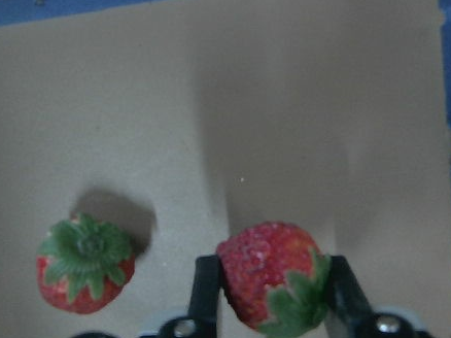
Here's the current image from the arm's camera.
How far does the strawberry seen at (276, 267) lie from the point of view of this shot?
13.6 cm
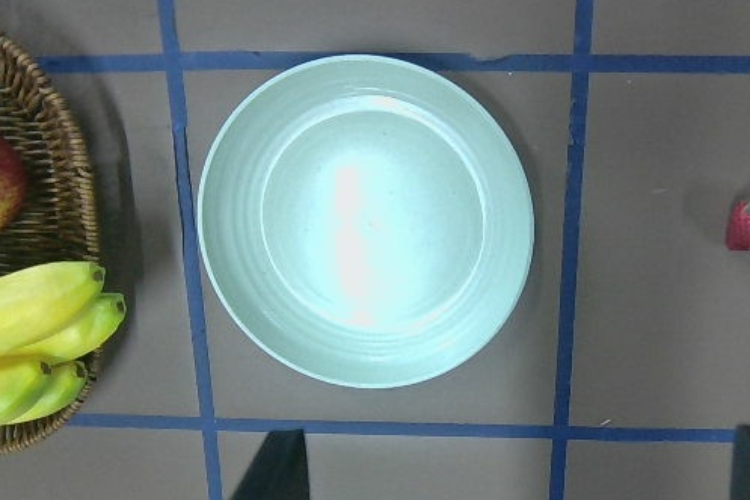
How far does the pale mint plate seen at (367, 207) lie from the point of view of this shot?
42.6 cm
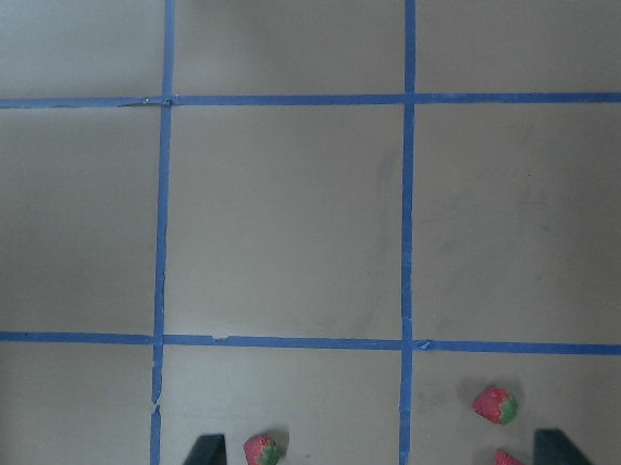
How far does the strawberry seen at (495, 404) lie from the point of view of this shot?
45.2 cm
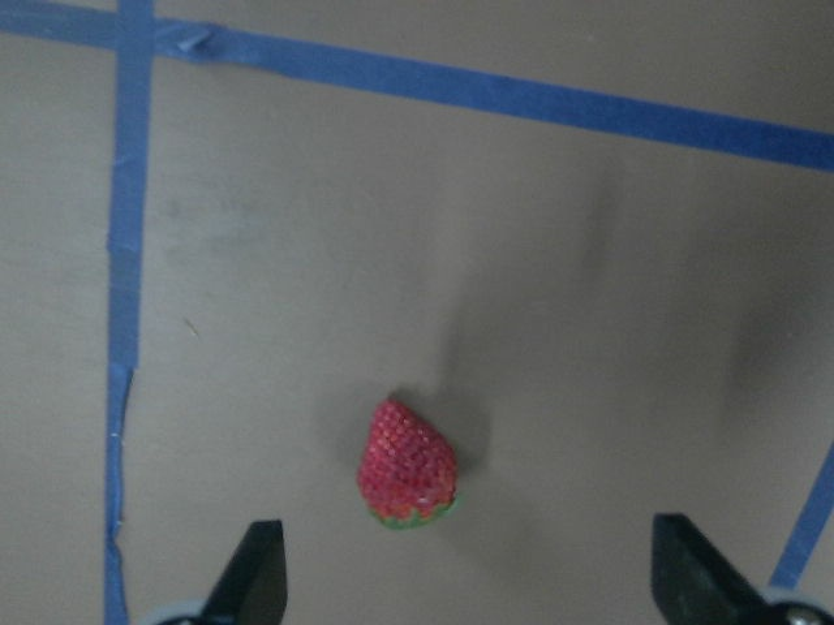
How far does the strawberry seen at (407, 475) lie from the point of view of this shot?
17.8 cm
